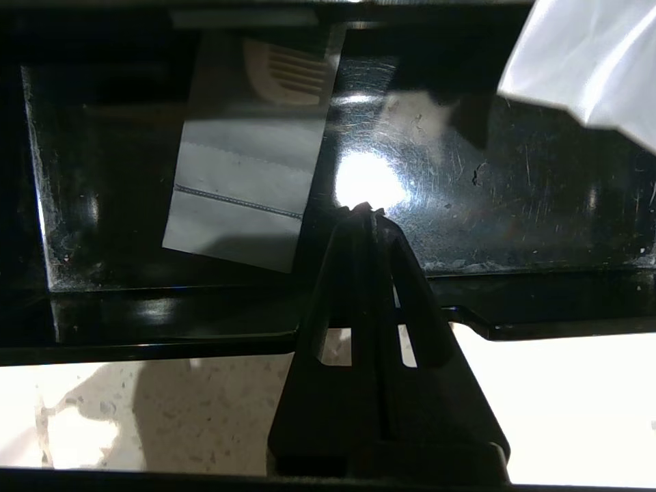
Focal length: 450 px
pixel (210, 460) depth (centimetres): 15
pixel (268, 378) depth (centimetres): 15
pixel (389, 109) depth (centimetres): 14
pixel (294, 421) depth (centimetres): 7
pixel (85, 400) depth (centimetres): 15
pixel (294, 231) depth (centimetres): 14
